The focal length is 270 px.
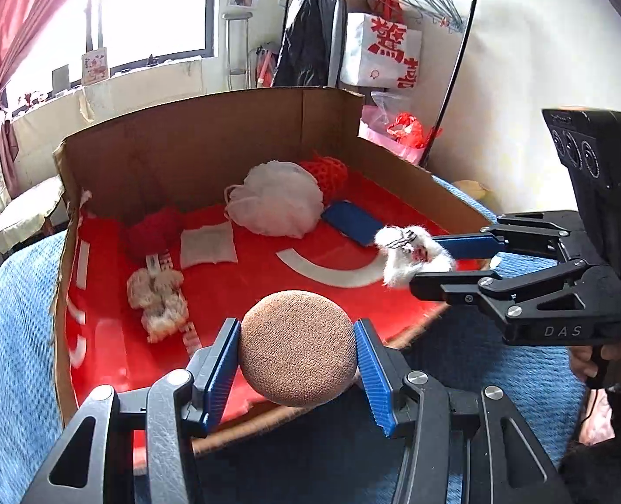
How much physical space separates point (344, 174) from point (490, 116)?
92.6cm

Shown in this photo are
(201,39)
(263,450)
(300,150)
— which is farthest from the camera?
(201,39)

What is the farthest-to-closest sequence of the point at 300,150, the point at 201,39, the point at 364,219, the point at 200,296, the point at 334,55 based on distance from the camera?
the point at 201,39 > the point at 334,55 > the point at 300,150 > the point at 364,219 > the point at 200,296

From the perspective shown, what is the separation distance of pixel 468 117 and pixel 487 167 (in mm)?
218

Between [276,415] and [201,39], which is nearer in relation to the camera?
[276,415]

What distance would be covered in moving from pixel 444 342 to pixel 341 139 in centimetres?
29.2

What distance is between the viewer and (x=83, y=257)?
0.181 m

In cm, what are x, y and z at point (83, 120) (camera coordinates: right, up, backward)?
(-133.4, 80.4, -103.9)

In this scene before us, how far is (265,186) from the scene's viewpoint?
25.7cm

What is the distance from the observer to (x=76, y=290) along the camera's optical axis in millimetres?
152

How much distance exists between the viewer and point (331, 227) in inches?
12.05

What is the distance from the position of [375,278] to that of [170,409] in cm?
21.8

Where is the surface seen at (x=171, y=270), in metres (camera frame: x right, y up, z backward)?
(-0.119, -0.015, -0.210)

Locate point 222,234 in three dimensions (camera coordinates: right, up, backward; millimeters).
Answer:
(-91, 19, -271)

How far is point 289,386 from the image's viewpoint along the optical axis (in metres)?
0.096

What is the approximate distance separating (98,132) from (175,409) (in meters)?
0.268

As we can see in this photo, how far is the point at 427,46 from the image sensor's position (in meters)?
0.844

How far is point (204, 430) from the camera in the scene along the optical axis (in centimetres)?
6.1

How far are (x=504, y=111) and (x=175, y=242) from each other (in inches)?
44.48

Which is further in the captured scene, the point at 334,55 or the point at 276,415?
the point at 334,55

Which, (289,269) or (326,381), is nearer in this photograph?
(326,381)

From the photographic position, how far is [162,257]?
0.238 meters

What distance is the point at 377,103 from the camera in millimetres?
886
